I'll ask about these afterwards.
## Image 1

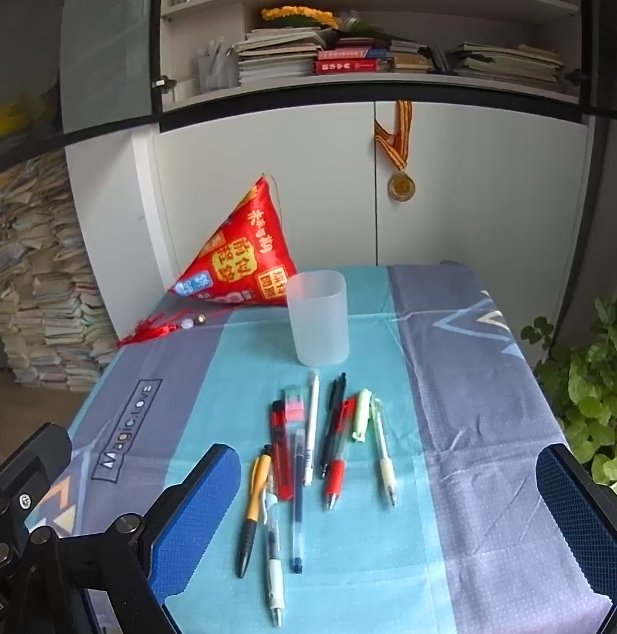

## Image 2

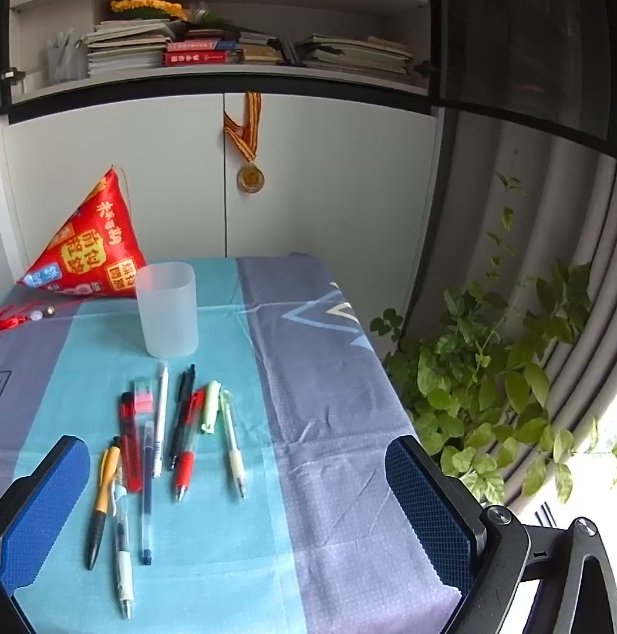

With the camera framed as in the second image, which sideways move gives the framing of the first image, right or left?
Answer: Left
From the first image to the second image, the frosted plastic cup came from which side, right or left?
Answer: Right
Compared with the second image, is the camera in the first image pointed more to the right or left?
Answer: Left
